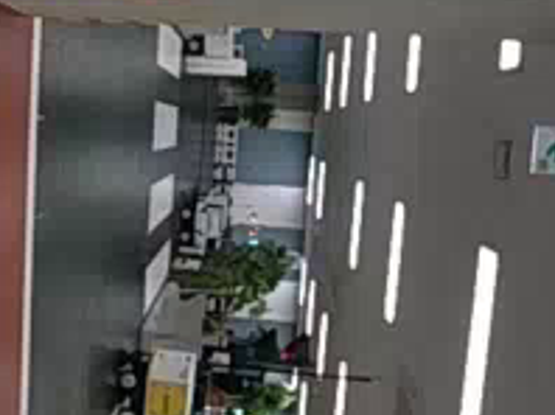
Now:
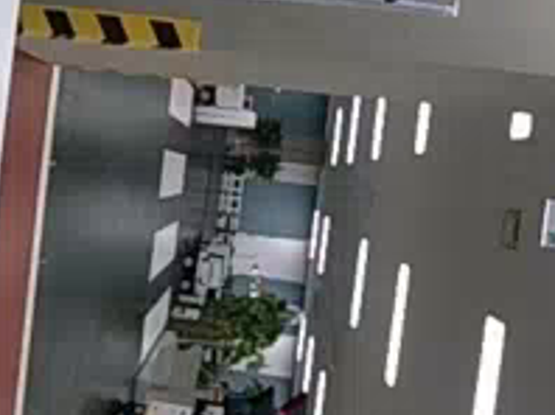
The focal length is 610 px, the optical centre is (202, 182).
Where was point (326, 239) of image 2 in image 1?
[323, 184]
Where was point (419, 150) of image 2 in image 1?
[410, 87]
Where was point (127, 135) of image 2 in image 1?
[116, 89]
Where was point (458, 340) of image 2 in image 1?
[454, 274]
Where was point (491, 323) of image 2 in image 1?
[485, 254]
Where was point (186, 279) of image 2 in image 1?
[185, 230]
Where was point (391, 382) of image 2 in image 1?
[390, 319]
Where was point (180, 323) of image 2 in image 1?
[182, 274]
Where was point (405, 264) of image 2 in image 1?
[399, 203]
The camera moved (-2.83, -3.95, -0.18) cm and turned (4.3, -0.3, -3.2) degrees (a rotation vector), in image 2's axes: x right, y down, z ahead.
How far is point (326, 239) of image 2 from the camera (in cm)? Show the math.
Match in image 1: (323, 184)
Lens distortion: small
Corrected for the turn = (323, 184) rotated by (-4.3, 0.3, 3.2) degrees = (325, 237)
Parallax in y = 237 - 239 = -2 px, too small to triangulate
Depth by eye ≈ 1036.8 cm
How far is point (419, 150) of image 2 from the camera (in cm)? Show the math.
Match in image 1: (410, 87)
Lens distortion: small
Corrected for the turn = (410, 87) rotated by (-4.3, 0.3, 3.2) degrees = (416, 145)
Parallax in y = 145 - 150 = -5 px, too small to triangulate
Depth by eye ≈ 631.5 cm
